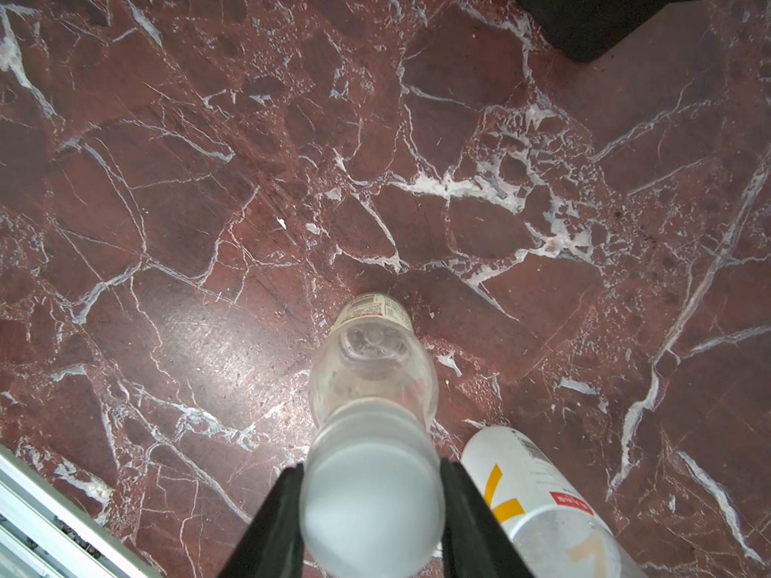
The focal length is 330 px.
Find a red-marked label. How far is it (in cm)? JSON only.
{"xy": [567, 500], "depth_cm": 19.4}
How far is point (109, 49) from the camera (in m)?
0.269
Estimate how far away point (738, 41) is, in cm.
27.1
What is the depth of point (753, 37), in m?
0.271
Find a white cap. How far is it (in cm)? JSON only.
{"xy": [373, 492], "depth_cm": 8.2}
